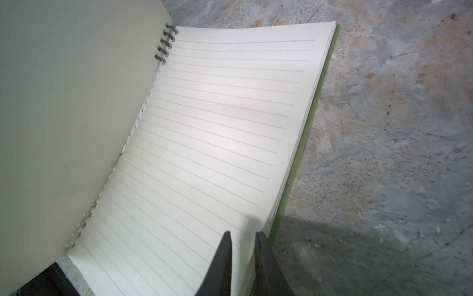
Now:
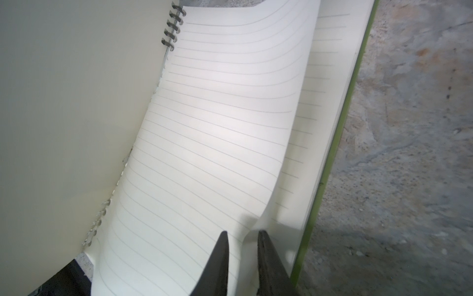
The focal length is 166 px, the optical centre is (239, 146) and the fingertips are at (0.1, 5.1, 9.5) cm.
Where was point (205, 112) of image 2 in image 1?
[195, 120]
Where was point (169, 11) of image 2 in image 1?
[163, 30]
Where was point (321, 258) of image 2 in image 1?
[286, 250]
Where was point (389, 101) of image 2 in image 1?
[344, 115]
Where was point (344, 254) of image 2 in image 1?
[304, 246]
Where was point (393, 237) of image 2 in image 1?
[343, 230]
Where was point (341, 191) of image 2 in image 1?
[304, 191]
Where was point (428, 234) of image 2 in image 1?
[370, 226]
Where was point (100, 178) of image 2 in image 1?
[87, 181]
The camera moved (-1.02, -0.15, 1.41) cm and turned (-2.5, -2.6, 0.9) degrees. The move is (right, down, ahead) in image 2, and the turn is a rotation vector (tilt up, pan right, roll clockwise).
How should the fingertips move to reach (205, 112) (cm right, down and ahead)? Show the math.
In image 1: (195, 120)
Lens distortion: small
With the camera's turn undone = (195, 120) rotated by (2.5, 2.6, -0.9) degrees = (202, 113)
Parallax in x = 202 - 205 = -3 px, too small to triangulate
Estimated depth: about 14.2 cm
Right of the camera: about -3.0 cm
Down from the camera: about -2.7 cm
Offset = (right, down, depth) - fingertips = (-3.0, -2.7, 14.2) - (0.1, 5.1, 9.5) = (-3.1, -7.8, 4.7) cm
Would closing now pinch that exact spot? no
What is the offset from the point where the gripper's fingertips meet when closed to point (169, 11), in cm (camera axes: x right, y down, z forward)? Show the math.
In image 1: (163, 30)
Lens distortion: small, but non-square pixels can throw off triangulation
Estimated depth: about 16.9 cm
Right of the camera: about -7.2 cm
Down from the camera: about -12.8 cm
Offset = (right, down, depth) - fingertips = (-7.2, -12.8, 16.9) - (0.1, 5.1, 9.5) = (-7.3, -17.9, 7.4) cm
Would closing now pinch that exact spot? no
